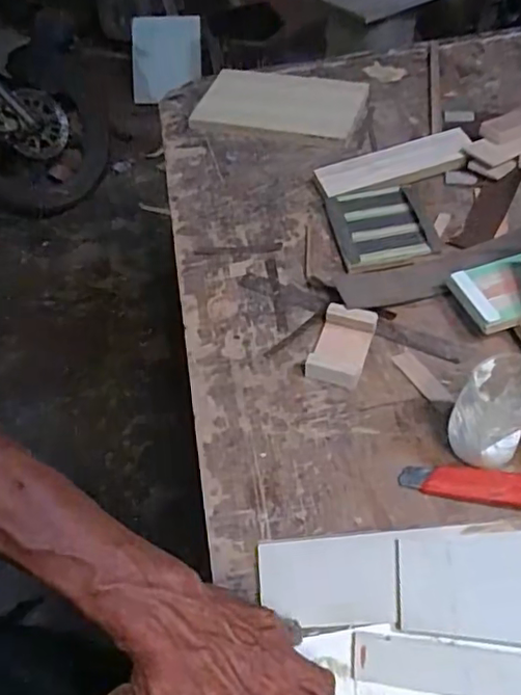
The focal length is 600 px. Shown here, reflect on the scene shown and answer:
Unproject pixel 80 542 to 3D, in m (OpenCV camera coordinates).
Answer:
(-0.099, 0.107, 0.332)

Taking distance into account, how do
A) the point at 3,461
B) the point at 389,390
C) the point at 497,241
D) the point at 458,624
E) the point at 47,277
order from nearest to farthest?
the point at 3,461 → the point at 458,624 → the point at 389,390 → the point at 497,241 → the point at 47,277

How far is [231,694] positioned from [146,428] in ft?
3.677

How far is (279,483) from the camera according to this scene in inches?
20.95

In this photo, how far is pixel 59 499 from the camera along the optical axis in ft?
1.124

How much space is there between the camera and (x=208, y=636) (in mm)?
342

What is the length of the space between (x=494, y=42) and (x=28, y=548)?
1.018 metres

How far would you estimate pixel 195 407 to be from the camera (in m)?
0.589

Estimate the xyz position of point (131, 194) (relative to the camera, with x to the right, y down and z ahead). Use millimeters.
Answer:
(-423, -499, 1933)

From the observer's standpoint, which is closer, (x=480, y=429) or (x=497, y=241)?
(x=480, y=429)

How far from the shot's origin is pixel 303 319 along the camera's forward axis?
64.0cm

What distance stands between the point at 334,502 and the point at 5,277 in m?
1.509

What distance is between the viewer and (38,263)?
1.765m

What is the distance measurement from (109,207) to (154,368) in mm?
692

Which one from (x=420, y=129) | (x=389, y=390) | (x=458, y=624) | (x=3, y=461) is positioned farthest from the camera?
(x=420, y=129)

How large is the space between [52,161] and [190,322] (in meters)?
1.417

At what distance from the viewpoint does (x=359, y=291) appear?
2.135 ft

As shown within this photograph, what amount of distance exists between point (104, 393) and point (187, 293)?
899 millimetres

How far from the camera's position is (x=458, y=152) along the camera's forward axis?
759 mm

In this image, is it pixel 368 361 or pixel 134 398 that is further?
pixel 134 398

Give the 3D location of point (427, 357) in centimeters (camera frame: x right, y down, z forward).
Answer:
(16.6, 1.0, 60.2)

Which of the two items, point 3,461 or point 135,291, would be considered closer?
point 3,461

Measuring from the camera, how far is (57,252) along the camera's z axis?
182.4cm
